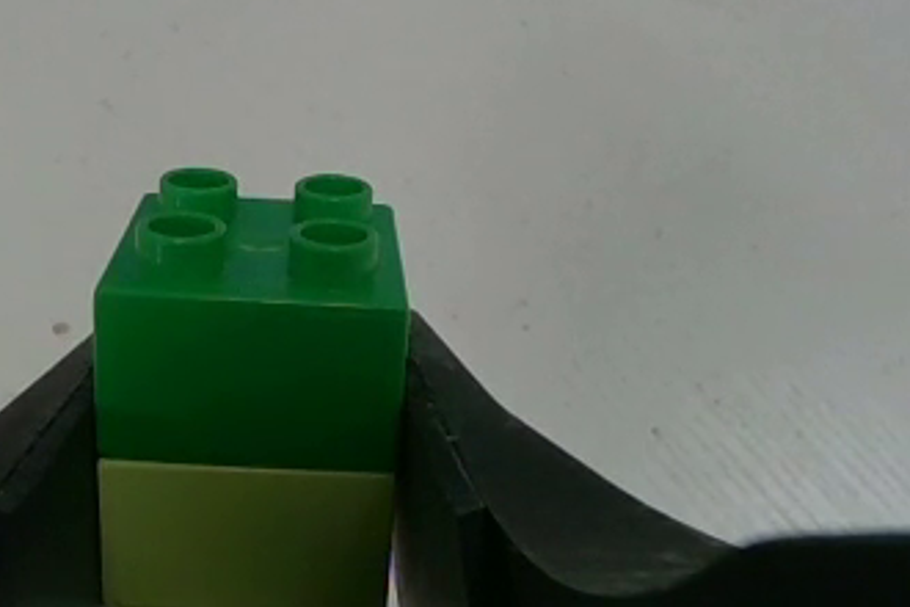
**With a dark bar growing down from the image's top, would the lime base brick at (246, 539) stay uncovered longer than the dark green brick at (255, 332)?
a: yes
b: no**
a

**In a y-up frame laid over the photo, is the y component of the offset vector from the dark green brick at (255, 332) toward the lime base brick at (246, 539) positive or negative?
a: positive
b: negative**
b

